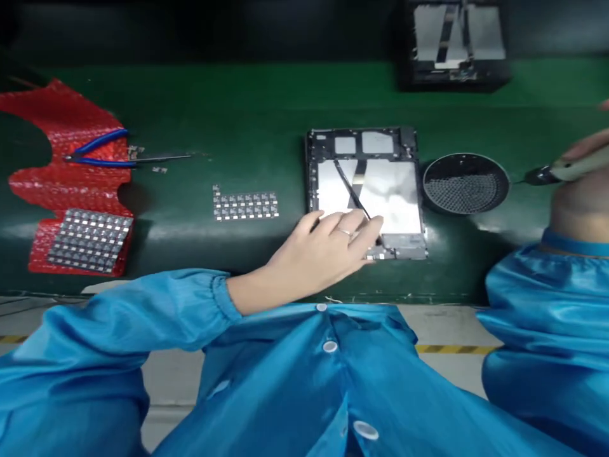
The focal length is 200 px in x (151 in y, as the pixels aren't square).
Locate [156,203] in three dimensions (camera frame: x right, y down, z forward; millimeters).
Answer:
(-231, -51, 286)

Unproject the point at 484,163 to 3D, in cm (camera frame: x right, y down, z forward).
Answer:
(25.4, -12.2, 30.8)

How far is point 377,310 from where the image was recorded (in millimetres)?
445

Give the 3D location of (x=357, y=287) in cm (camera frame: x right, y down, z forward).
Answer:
(7.3, 11.0, 29.3)

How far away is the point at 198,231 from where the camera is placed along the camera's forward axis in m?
0.284

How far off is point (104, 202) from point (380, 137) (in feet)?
1.319

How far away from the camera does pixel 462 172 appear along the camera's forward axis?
306mm

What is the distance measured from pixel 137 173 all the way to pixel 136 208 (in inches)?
2.96

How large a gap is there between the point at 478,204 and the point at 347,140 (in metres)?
0.222

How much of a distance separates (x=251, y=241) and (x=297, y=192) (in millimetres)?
118

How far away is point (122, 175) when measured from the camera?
0.276 m

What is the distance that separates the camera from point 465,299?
1.006 ft

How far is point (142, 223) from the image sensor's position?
28.5 centimetres

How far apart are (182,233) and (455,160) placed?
422mm

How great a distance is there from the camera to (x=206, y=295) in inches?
7.68

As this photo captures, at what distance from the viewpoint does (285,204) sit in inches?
11.52

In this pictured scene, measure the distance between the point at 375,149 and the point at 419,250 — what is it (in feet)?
0.623

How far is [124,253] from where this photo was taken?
273mm
